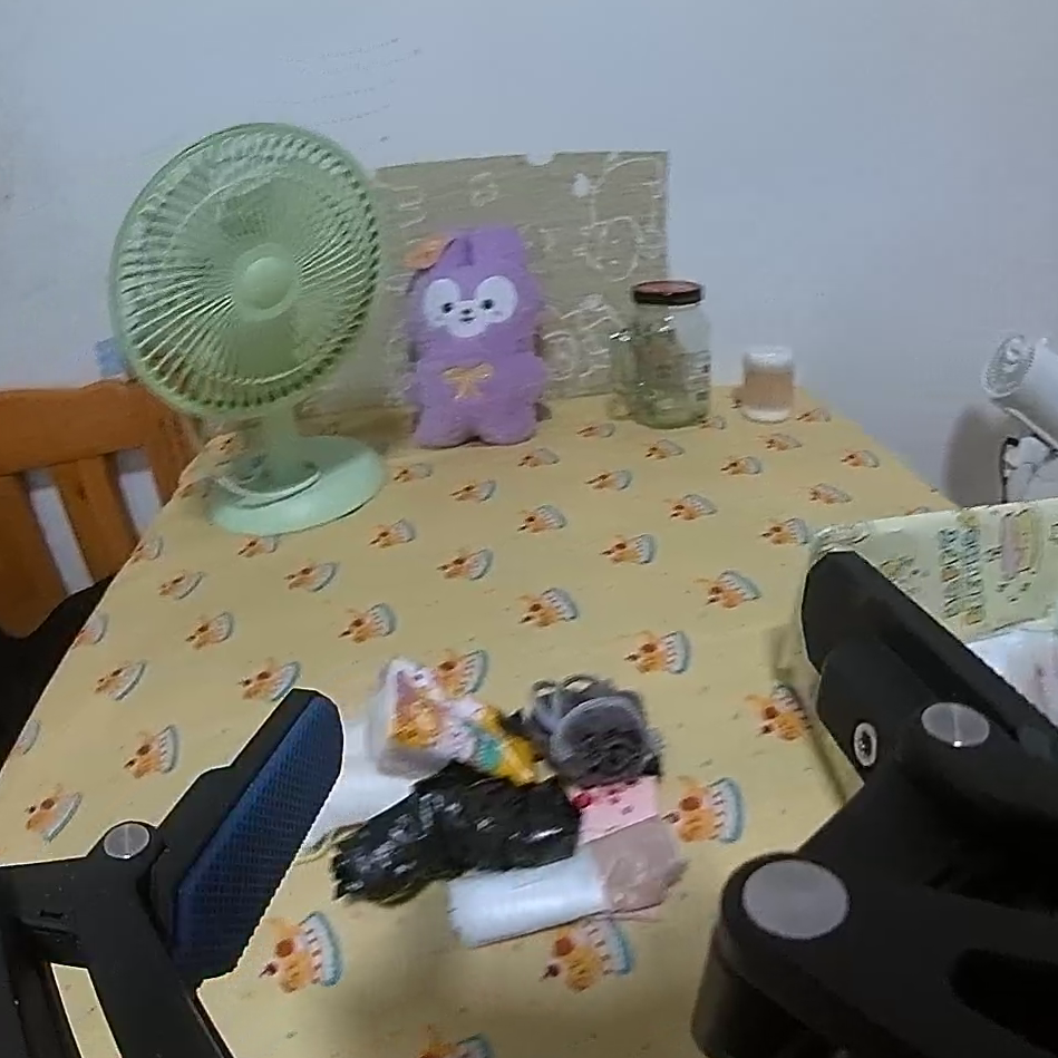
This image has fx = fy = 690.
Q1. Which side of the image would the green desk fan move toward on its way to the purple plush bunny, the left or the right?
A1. right

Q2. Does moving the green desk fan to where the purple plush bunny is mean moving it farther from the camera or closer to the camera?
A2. farther

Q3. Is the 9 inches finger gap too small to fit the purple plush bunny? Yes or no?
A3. No

